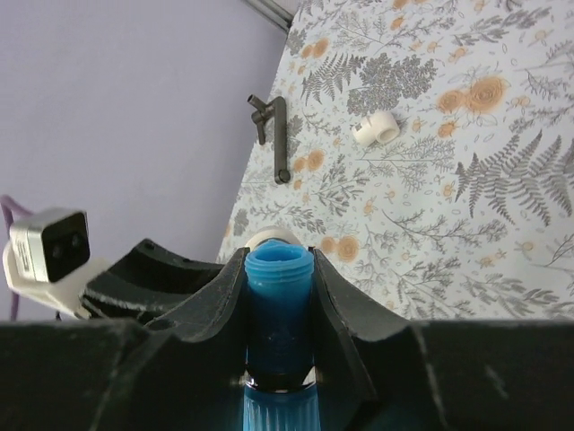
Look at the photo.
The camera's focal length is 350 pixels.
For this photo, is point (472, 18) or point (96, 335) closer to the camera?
point (96, 335)
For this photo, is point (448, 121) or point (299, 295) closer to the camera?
point (299, 295)
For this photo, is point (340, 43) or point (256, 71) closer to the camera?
point (340, 43)
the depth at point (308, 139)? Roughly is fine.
65 centimetres
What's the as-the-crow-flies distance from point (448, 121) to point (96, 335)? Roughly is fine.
49 centimetres
